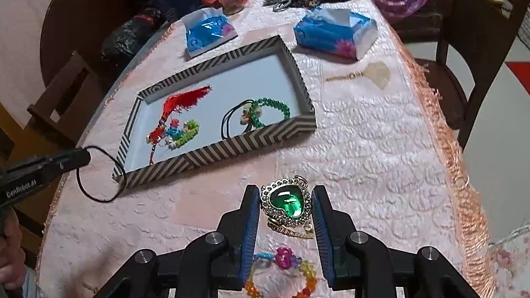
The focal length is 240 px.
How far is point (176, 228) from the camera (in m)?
0.27
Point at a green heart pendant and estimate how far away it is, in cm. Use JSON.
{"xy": [288, 198], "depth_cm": 12.6}
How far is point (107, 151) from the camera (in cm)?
41.4
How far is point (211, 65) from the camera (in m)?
0.45
